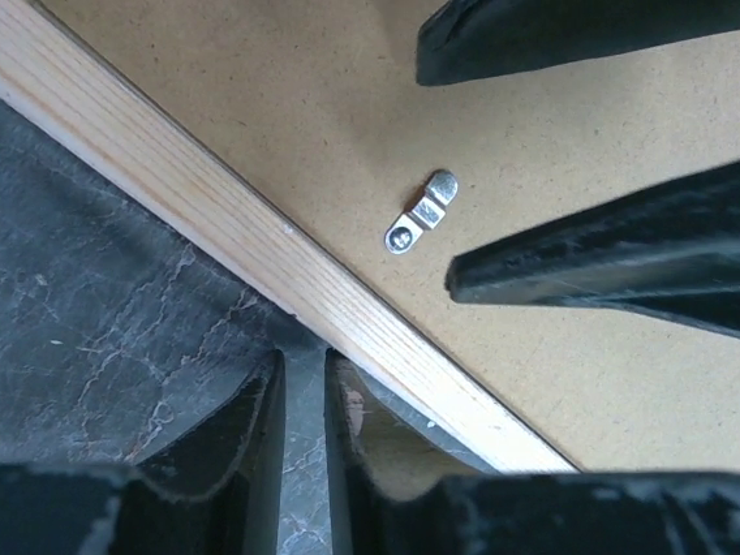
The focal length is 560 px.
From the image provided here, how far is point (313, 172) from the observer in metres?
0.124

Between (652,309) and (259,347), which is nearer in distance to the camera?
(652,309)

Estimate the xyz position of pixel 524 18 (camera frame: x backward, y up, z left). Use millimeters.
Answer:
(-96, 42, -25)

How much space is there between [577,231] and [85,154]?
81mm

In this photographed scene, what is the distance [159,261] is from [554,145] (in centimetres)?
10.2

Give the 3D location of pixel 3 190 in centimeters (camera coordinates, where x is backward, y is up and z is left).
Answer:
(-10.9, 1.8, 7.6)

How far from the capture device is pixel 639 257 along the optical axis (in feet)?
0.244

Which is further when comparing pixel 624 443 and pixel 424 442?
pixel 624 443

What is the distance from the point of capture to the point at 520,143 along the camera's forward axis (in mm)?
144

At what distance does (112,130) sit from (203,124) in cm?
2.0

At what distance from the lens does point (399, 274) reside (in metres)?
0.143

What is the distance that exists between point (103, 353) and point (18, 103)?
6.3 centimetres

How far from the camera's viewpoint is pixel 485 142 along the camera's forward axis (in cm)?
14.0

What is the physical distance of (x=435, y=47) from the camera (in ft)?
0.334

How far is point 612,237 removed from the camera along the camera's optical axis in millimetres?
76

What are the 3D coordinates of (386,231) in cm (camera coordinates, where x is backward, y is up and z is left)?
(-13.7, 1.1, -0.3)

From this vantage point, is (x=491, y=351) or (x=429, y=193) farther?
(x=491, y=351)

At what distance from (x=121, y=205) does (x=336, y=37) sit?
58 millimetres

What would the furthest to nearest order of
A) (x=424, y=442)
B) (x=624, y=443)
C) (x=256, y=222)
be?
(x=624, y=443)
(x=256, y=222)
(x=424, y=442)

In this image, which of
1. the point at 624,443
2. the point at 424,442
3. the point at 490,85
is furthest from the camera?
the point at 624,443

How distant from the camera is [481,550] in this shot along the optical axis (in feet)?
0.102

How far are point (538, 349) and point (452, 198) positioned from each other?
0.060 metres

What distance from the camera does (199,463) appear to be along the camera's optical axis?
0.074 metres
